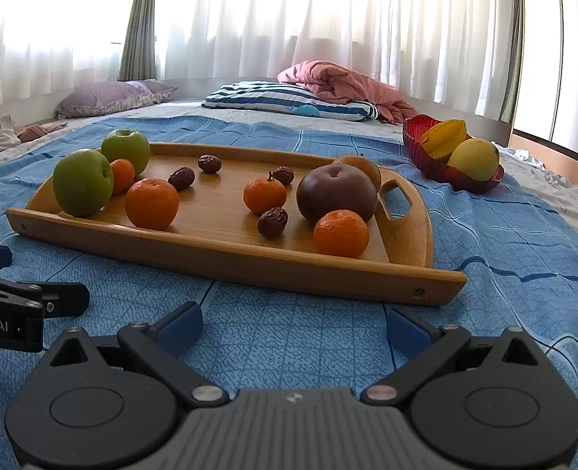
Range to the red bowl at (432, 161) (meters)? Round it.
0.45 m.
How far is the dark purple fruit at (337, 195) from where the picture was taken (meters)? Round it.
0.22 m.
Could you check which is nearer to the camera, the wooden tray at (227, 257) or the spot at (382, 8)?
The wooden tray at (227, 257).
